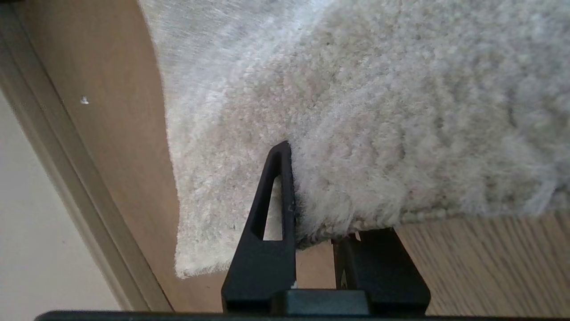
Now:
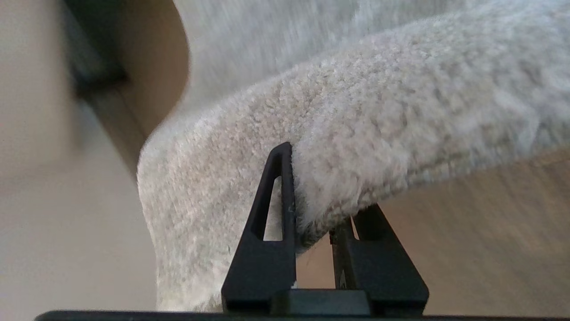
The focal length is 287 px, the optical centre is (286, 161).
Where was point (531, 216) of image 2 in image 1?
out of view
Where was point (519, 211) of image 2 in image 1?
out of view
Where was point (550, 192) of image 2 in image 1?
out of view
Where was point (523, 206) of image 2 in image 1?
out of view
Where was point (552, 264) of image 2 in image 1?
out of view
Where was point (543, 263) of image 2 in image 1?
out of view
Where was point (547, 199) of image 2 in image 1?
out of view
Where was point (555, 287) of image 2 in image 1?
out of view
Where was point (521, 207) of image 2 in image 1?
out of view
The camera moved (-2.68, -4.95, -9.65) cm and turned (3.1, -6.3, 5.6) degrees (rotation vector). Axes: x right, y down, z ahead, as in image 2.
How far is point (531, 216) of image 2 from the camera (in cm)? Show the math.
Match in image 1: out of view, so can't triangulate
Depth by eye ≈ 18.4 cm
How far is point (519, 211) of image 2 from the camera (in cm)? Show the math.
Match in image 1: out of view, so can't triangulate
Depth by eye ≈ 18.7 cm
